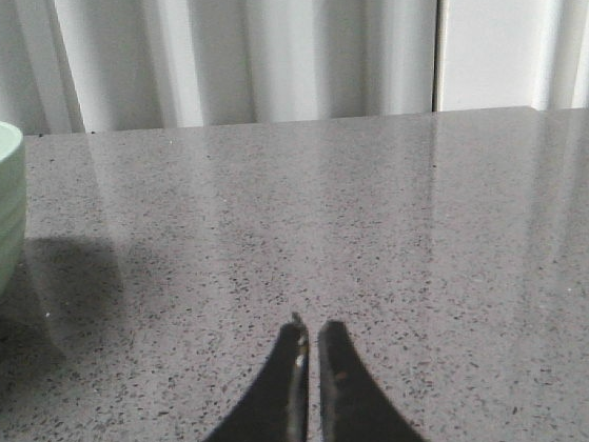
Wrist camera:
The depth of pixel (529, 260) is 306 millimetres.
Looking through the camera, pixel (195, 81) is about 620 millimetres away.
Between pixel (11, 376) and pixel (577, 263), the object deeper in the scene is pixel (577, 263).
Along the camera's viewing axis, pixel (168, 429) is 208 millimetres out.
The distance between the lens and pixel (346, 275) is 305 millimetres.
